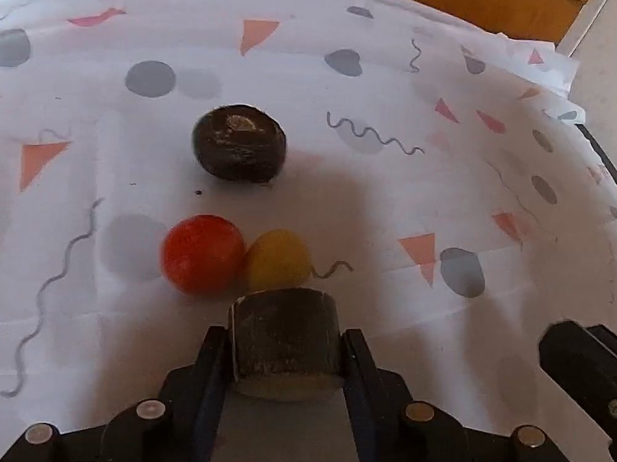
Suppose the right side of the image were blacked out. Would the red tomato at pixel 201,257 be hidden?
A: yes
B: no
B
If the image is read out row by row starting from the top, is the red tomato at pixel 201,257 reached after the dark round fruit at pixel 240,142?
A: no
B: yes
B
From the middle of the image, which direction, right or left, should a sideways sweep go so that it meets the red tomato at pixel 201,257 on its way to the border?
A: left
B: right
A
